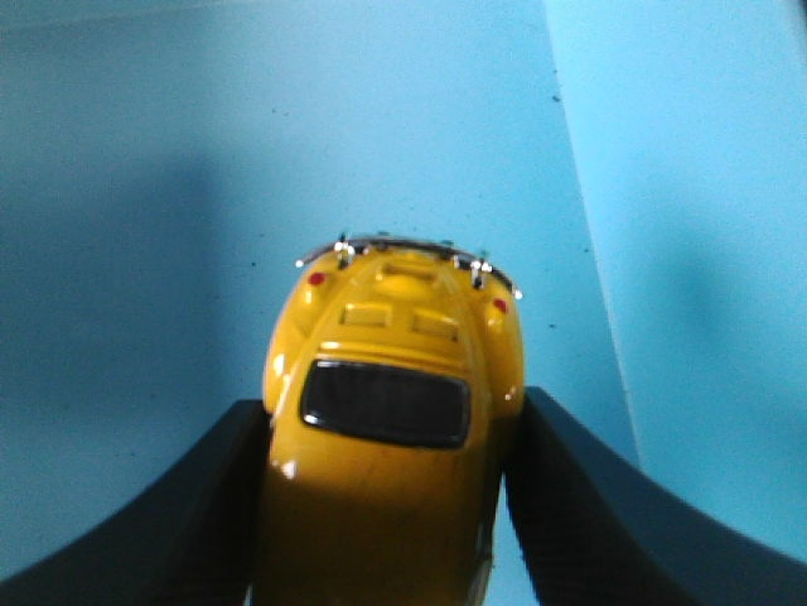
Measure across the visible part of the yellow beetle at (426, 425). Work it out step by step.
True span ≈ 4.1 cm
Opposite edges: (272, 417), (512, 430)
Apparent span = √((512 − 272)² + (430 − 417)²) = 240 px
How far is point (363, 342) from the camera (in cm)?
9.5
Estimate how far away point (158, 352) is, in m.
0.21
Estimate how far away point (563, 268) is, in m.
0.21
